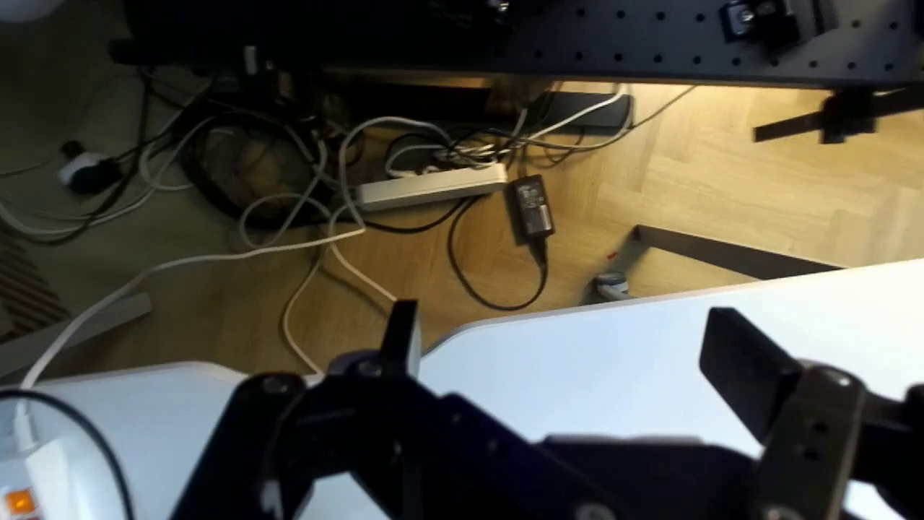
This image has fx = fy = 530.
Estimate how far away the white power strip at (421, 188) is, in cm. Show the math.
Physical size: about 31.3 cm
Endpoints: (358, 199), (507, 175)
Size in the image = sqrt((507 - 358)^2 + (199 - 175)^2) = 151 px
Distance from the camera = focal length * physical size / size in the image = 530 * 31.3 / 151 = 109.9 cm
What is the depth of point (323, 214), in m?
1.150
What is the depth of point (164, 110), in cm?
113.0
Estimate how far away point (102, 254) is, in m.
1.173
